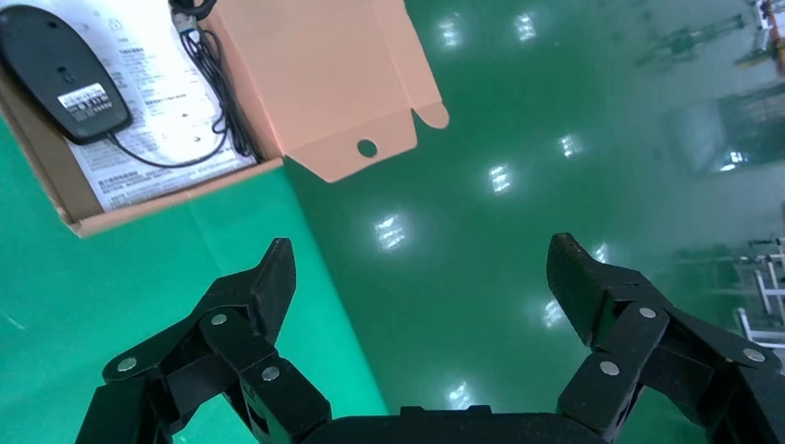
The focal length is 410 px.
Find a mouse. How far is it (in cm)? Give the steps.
Position in the image: (50, 62)
Edge pixels: (28, 97), (89, 47)
Span in the image = √((89 − 28)² + (97 − 47)²) = 79 px
Physical span ≈ 6.0 cm
Distance from the camera = focal length × physical span / span in the image = 410 × 6.0 / 79 = 31.1 cm
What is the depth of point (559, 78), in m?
0.815
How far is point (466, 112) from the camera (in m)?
0.618
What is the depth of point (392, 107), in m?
0.468
